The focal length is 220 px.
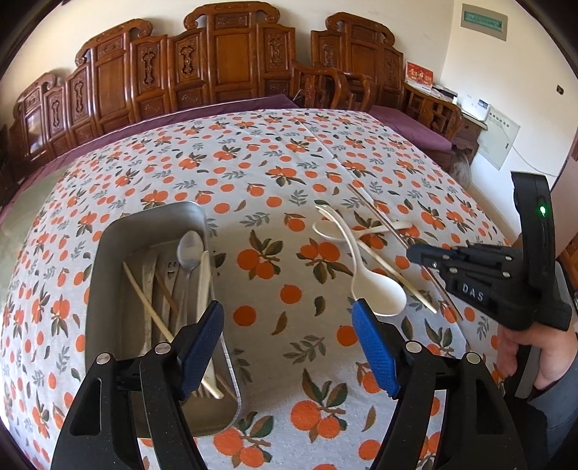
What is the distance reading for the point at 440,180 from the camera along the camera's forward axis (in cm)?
40.4

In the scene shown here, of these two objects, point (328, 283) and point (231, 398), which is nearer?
point (231, 398)

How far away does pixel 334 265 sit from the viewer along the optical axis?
237 millimetres

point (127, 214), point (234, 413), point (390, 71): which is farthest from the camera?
point (390, 71)

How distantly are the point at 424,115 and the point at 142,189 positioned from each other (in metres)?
1.52

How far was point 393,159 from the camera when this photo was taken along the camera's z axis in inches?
17.01

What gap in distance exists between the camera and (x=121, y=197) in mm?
297

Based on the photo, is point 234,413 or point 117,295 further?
point 117,295

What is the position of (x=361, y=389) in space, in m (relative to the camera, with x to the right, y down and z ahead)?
(0.062, 0.131, 0.150)

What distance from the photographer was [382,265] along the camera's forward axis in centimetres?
24.1

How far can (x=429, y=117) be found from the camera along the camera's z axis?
41.62 inches

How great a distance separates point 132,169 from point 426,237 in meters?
0.54

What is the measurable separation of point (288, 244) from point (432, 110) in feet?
4.62

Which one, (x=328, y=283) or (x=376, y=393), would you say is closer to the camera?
(x=376, y=393)

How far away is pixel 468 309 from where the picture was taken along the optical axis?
0.20 metres

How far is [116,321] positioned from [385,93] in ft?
5.61

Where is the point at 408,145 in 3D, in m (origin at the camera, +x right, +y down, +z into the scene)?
(0.326, -0.249, 0.514)

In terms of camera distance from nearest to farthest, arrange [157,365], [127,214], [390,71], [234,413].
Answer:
[157,365]
[234,413]
[127,214]
[390,71]

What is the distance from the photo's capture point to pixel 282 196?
0.31 meters

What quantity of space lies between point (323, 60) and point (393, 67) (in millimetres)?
538

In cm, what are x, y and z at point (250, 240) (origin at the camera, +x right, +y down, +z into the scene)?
(-4.4, 0.6, 25.2)

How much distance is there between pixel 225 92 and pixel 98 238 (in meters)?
1.09

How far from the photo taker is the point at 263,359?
166mm
